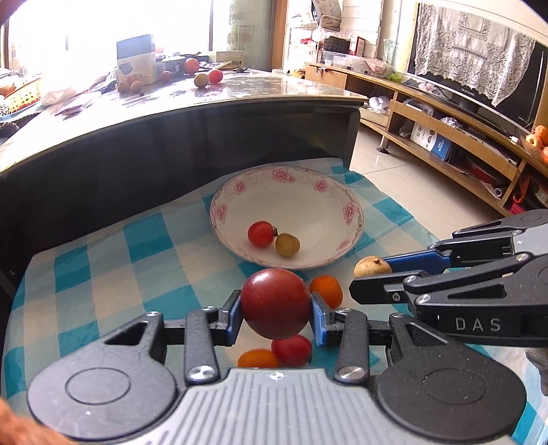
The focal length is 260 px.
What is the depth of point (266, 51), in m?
2.313
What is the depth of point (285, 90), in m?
0.326
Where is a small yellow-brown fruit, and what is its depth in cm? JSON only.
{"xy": [368, 266], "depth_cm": 16.1}
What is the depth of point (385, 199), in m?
0.382
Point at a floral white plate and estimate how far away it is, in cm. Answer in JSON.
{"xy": [303, 203], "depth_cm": 34.3}
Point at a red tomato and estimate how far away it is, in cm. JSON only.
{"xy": [276, 300], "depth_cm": 12.6}
